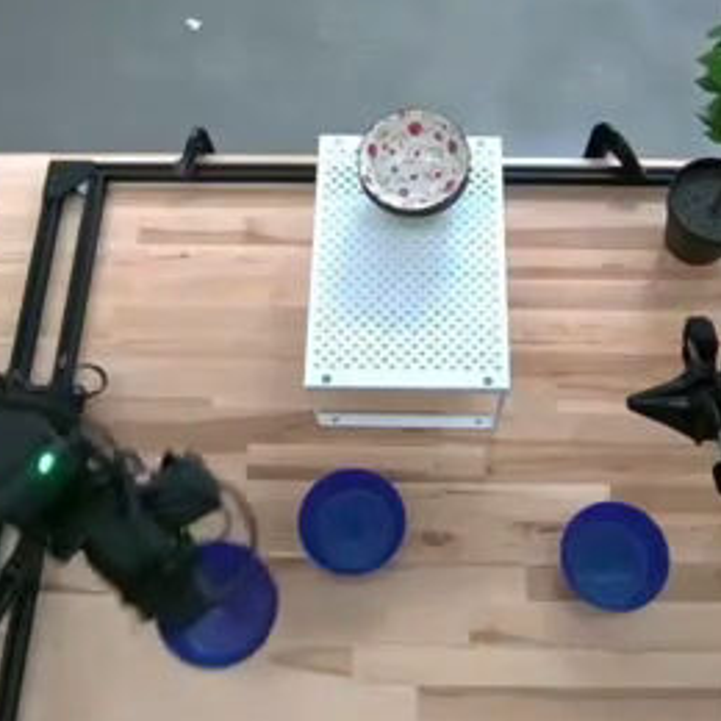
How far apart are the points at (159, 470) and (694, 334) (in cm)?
54.2
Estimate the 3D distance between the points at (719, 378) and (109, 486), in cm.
58.7
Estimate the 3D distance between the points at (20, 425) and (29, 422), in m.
0.006
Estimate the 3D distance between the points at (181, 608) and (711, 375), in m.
0.543
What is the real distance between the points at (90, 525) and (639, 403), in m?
0.520
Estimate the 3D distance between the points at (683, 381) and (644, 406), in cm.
4.7
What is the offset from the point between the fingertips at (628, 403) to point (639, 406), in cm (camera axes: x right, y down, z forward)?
1.0, 0.2, -0.6
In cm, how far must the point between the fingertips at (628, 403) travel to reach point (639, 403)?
1.2
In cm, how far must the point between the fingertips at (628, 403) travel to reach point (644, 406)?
1.7
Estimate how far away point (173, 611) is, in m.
0.742
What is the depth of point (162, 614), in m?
0.744
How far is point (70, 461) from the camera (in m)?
0.642
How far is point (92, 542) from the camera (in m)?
0.665
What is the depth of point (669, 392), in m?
0.880
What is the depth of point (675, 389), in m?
0.878
